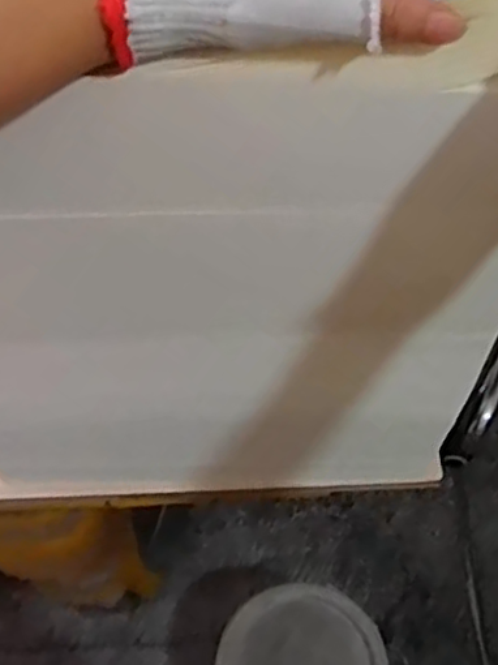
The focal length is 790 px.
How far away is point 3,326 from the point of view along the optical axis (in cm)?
50.6

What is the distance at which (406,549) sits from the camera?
1.666m

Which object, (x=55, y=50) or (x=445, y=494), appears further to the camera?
(x=445, y=494)

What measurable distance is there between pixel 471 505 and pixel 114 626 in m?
0.817

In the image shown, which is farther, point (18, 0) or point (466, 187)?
point (466, 187)

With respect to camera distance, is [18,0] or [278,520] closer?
[18,0]

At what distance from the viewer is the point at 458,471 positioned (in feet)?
5.762

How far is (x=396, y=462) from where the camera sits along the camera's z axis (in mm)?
700

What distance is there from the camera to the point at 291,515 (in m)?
1.677

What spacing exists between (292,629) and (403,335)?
3.062 ft

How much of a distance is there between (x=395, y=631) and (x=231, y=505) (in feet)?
1.386

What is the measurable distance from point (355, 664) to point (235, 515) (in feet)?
1.499

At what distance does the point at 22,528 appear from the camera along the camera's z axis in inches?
37.11

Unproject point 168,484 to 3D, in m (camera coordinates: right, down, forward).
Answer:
(-0.074, 0.141, 0.736)

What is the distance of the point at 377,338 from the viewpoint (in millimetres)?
515

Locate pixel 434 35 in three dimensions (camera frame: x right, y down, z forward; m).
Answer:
(0.073, -0.116, 0.303)

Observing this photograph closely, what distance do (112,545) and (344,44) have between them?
3.118ft

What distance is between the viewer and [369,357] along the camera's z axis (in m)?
0.536

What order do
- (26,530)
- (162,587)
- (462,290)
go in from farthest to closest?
(162,587) > (26,530) > (462,290)

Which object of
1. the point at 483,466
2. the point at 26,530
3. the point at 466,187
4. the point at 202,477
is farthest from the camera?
the point at 483,466

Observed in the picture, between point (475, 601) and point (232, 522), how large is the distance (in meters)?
0.533

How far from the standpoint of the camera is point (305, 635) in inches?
51.43

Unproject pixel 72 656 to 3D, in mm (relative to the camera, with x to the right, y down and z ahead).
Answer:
(-344, 633, 1569)
